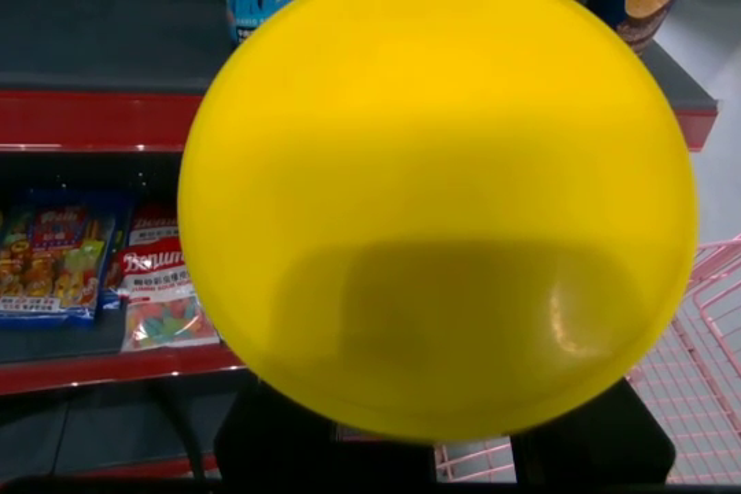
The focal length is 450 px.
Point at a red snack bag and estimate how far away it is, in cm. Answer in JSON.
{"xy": [166, 320], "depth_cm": 64.8}
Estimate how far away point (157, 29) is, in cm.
37.1
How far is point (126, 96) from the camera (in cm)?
30.8
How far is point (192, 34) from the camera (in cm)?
37.2
